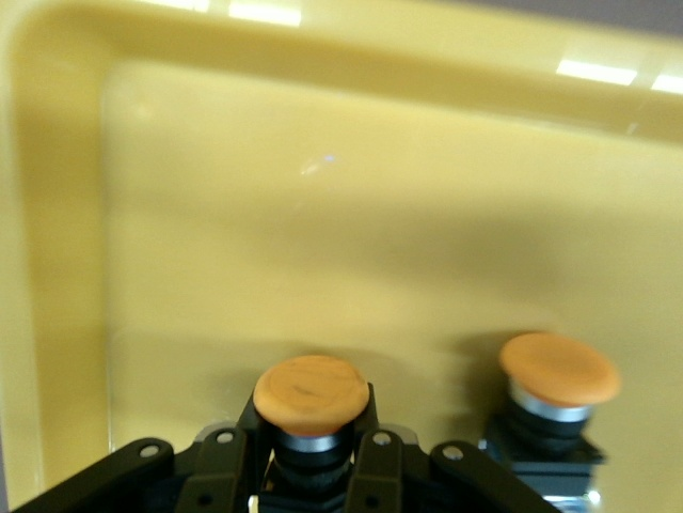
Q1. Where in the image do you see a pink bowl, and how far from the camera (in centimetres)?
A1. not in view

Q2. Point to a yellow-orange cap.
A2. 312,392

Q3. Has the spot at 466,305 got more than 29 centimeters of space between it and the camera? True or false?
A3. false

Q4. How far away from the viewer does the yellow tray at 321,214 sit? (Unit: centimetres)
A4. 15.4 centimeters

